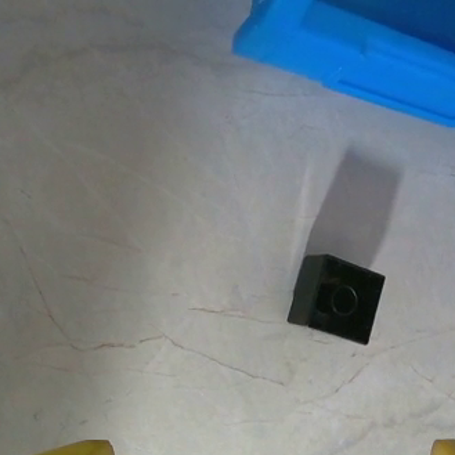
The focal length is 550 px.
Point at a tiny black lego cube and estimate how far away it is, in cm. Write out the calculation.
Position in the image: (338, 293)
Opposite edges: (297, 285), (376, 308)
Span in the image = sqrt((376 - 297)^2 + (308 - 285)^2) = 82 px
True span: about 3.6 cm
Distance = focal length * true span / span in the image = 550 * 3.6 / 82 = 24.1 cm
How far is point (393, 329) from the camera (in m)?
0.27
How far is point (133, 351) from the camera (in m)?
0.22
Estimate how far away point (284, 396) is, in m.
0.24
